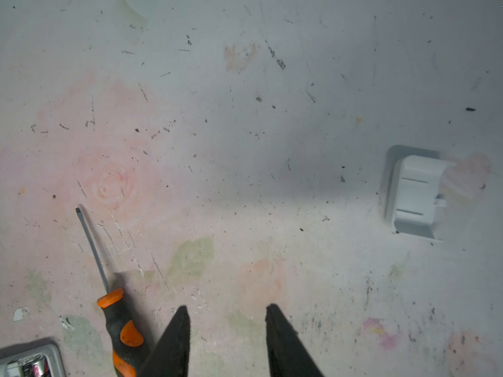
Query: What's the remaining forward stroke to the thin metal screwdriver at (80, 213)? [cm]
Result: 10.6
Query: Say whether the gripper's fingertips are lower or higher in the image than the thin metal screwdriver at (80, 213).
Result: lower
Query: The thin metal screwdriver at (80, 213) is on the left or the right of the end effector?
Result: left
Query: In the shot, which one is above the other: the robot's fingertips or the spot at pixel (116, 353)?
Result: the robot's fingertips
